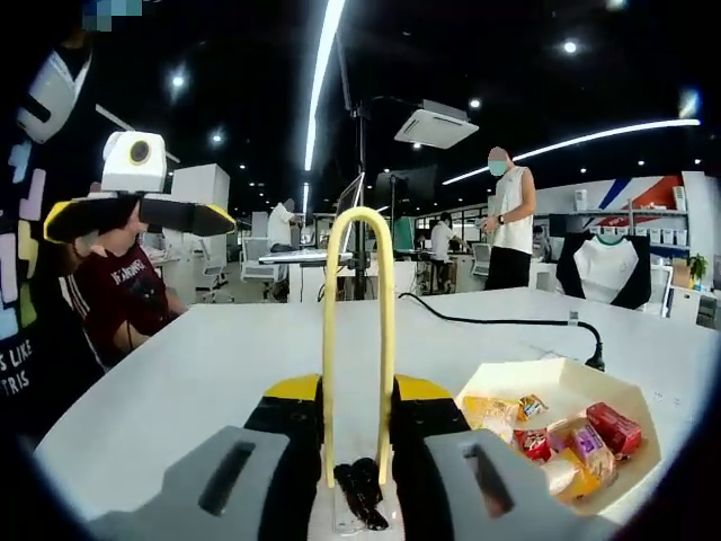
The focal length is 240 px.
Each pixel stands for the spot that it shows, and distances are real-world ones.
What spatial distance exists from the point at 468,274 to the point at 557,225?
1.78 m

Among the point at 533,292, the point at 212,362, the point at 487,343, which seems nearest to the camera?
the point at 212,362

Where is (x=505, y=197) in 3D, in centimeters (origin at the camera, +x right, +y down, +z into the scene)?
(113.2, -54.9, 150.6)

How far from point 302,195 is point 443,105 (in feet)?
12.90

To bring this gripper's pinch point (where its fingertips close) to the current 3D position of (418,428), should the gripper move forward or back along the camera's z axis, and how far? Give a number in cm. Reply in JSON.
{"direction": "back", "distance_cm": 6.7}

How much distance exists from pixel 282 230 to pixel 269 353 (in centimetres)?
314.4

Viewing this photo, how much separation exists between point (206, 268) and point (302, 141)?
276.8 cm

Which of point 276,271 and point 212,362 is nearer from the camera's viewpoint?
point 212,362

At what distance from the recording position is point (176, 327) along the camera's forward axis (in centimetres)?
33.7

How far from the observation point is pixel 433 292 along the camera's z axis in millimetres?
4440

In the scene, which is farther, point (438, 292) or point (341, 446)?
point (438, 292)

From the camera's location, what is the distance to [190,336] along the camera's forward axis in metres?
0.31

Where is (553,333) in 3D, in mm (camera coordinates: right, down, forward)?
(377, 122, 327)

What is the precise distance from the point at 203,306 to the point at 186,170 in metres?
4.88

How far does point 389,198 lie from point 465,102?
2068 millimetres

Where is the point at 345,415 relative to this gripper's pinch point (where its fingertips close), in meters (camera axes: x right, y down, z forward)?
(-0.022, 0.074, 0.054)

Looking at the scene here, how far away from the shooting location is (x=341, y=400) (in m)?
0.20

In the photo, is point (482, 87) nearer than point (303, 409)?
No

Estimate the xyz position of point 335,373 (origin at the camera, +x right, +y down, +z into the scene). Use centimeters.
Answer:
(-2.6, 12.2, 25.8)

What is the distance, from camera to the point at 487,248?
10.579ft

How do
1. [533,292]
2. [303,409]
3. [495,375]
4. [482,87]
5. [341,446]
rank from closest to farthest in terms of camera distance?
[303,409] → [341,446] → [495,375] → [533,292] → [482,87]

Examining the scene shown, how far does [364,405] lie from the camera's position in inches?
7.79

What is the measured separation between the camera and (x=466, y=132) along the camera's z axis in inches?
101.28

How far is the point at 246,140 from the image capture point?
3487 millimetres

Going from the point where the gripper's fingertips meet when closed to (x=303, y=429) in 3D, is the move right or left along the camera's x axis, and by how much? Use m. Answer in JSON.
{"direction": "left", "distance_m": 0.028}

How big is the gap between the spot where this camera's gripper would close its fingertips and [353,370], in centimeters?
15.6

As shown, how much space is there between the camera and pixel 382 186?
1999 mm
